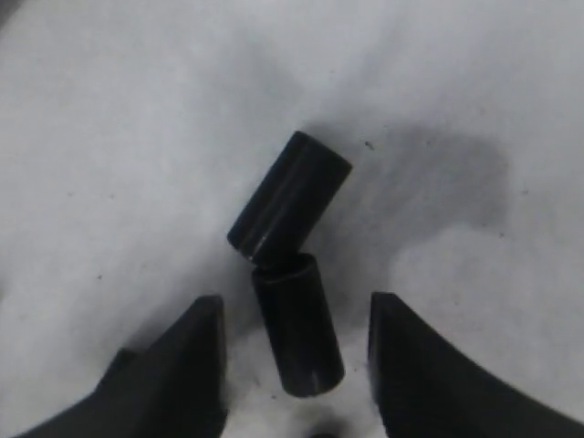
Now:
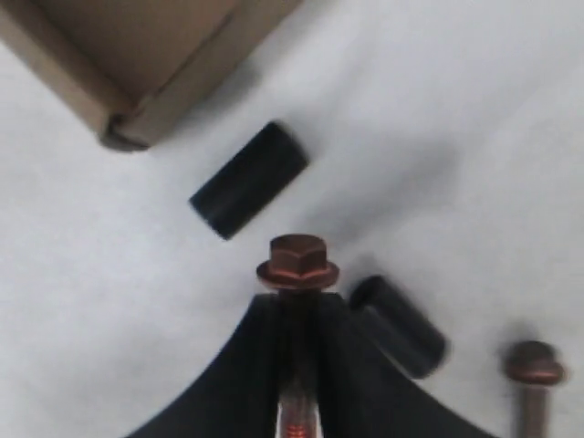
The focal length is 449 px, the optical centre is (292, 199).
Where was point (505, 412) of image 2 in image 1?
out of view
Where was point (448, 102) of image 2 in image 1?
[158, 134]
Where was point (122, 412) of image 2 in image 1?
out of view
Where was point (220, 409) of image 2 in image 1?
on the gripper
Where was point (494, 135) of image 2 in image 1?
[241, 165]
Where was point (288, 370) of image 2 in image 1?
moved
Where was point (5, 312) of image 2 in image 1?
out of view
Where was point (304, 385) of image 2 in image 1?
moved
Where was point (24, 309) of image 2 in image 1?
out of view
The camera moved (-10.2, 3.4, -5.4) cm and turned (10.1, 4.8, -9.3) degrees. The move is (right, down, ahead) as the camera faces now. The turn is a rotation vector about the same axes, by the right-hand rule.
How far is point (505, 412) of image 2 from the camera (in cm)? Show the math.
Same point in image 1: out of view, so can't triangulate
Estimated depth ≈ 18.5 cm
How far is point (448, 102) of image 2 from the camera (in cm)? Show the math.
Same point in image 1: (158, 134)
Lens distortion: small
Without the rotation = (158, 134) rotated by (-10.1, -4.8, 9.3) degrees = (124, 188)
Disparity in x = 124 − 448 = -324 px
Pixels from centre = 124 − 292 = -168 px
Depth = (focal length × move right − pixels from centre × move ahead) / disparity = (449 × (-10.2) − (-168) × (-5.4)) / (-324) = (-4579.8 − 907.2) / (-324) = -5487 / (-324) = 16.9 cm
